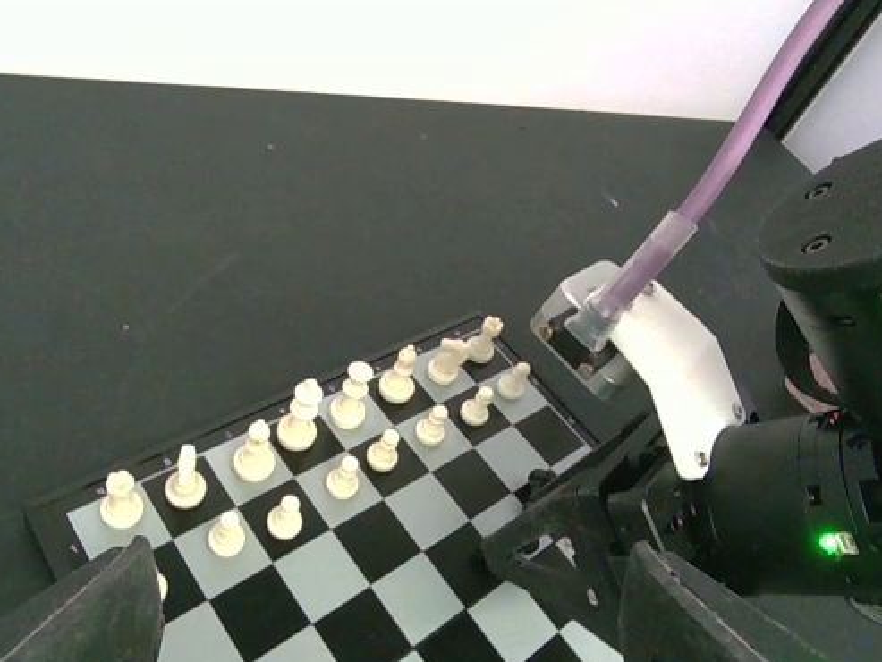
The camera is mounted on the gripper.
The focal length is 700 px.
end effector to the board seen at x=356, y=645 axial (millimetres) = 138
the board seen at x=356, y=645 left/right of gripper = left
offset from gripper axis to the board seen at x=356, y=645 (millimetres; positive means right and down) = -16, 169
